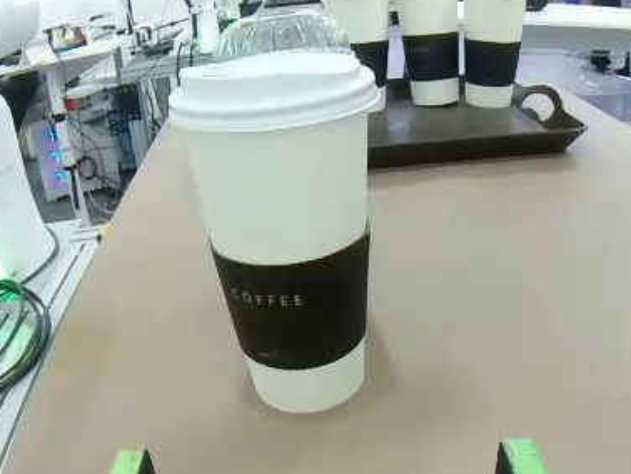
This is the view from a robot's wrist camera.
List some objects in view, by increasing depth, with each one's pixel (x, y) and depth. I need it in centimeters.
white paper coffee cup: [277, 142]; 21.8 cm
clear plastic container: [284, 29]; 33.2 cm
dark brown serving tray: [404, 134]; 67.6 cm

